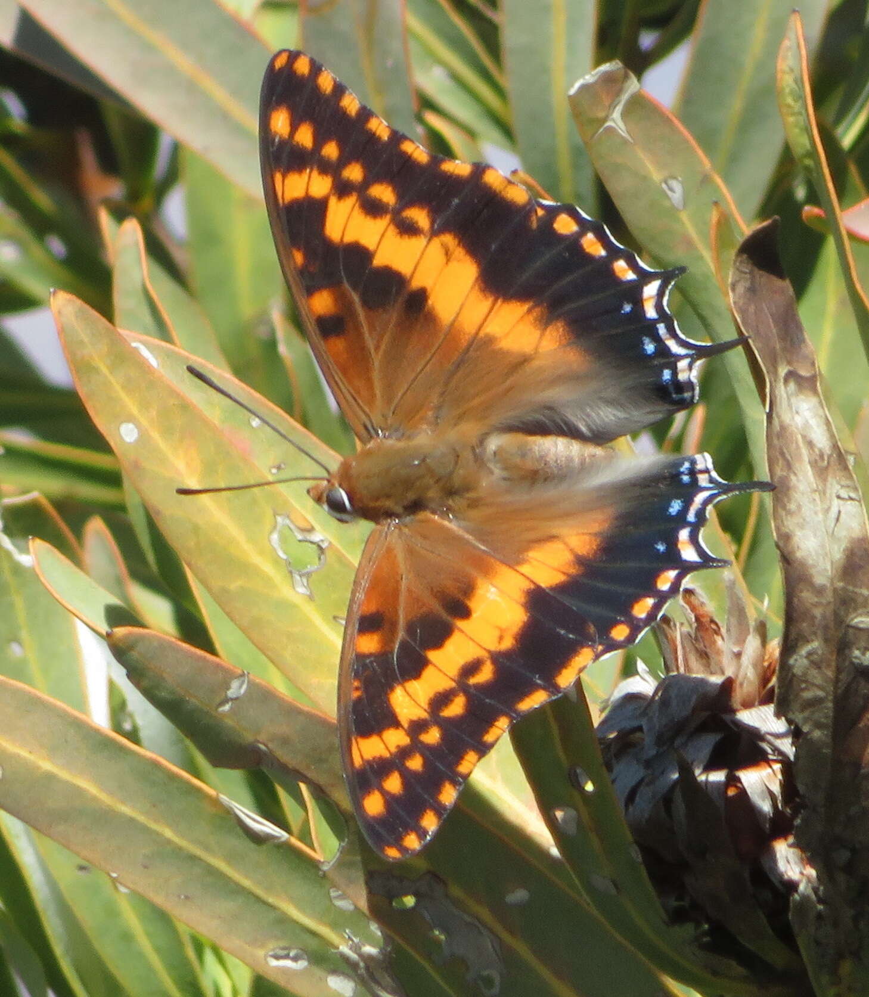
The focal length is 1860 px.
**What depth does the camera see the dark protea cone at? Report lengths in millimetres.**
Depth: 148 millimeters.

